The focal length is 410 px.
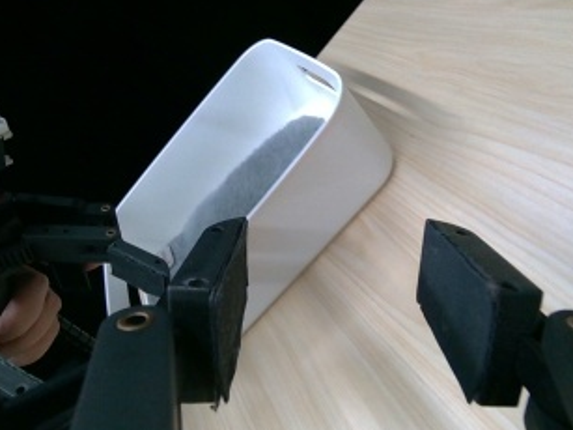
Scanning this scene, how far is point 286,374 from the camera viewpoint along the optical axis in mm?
319

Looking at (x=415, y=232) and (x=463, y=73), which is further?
(x=463, y=73)

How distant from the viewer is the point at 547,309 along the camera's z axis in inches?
8.75

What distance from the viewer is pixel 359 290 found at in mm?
311

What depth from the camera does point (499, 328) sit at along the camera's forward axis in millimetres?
69

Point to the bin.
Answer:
[273, 171]

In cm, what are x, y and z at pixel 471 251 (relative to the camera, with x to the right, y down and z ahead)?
(3.8, 0.8, 8.3)

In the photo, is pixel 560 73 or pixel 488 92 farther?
pixel 488 92

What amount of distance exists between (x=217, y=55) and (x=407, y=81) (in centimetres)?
73.3

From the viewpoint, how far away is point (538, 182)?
25.9 centimetres

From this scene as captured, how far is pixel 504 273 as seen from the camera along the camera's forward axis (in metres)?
0.073

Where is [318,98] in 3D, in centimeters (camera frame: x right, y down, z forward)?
(3.4, -12.4, 43.3)

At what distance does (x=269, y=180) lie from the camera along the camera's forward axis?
1.151 feet

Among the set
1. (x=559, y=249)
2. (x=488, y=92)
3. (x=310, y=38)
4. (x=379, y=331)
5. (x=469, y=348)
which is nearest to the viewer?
(x=469, y=348)

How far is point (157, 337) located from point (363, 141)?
0.861ft

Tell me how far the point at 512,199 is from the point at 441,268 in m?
0.211

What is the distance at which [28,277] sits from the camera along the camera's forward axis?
242mm

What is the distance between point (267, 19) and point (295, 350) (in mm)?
907
